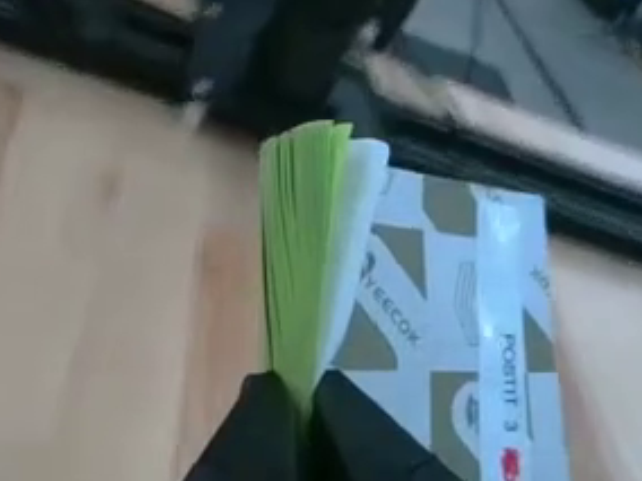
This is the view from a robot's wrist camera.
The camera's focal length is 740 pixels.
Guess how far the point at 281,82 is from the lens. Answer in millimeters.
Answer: 427 millimeters
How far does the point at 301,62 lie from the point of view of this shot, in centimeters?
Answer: 42.1 centimeters
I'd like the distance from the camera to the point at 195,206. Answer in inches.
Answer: 14.2 inches
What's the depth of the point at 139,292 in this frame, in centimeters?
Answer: 30.0 centimeters
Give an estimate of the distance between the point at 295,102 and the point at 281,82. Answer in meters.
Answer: 0.015 meters
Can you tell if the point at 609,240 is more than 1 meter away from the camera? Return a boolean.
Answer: False
